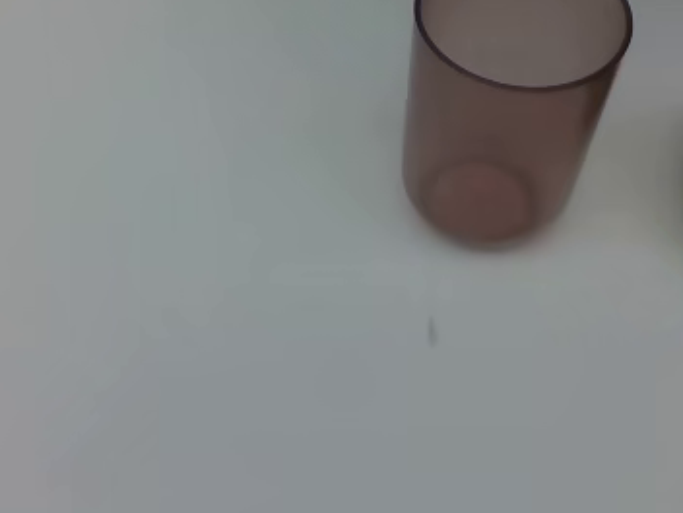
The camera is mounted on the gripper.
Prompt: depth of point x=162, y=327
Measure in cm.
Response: 41.6cm

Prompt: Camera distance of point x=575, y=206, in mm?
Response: 456mm

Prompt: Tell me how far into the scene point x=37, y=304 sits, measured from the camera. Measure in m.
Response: 0.419m

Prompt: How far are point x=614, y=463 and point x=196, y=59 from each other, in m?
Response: 0.232m

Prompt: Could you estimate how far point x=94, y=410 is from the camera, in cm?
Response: 39.6cm

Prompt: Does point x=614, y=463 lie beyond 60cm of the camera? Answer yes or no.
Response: No

